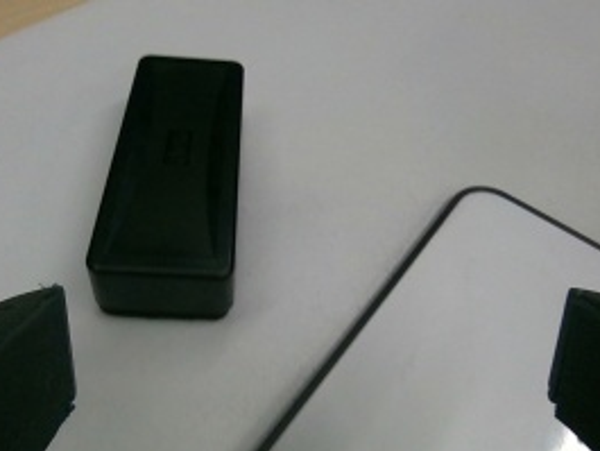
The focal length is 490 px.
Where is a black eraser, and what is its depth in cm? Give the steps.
Pixel: (166, 230)
Edges: (108, 184), (237, 190)
Span in the image = √((237 - 108)² + (190 - 184)²) = 129 px
Physical span ≈ 4.9 cm
Distance from the camera = focal length × physical span / span in the image = 490 × 4.9 / 129 = 18.6 cm
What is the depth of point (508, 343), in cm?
18.9
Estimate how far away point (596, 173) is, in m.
0.255
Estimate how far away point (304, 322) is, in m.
0.192
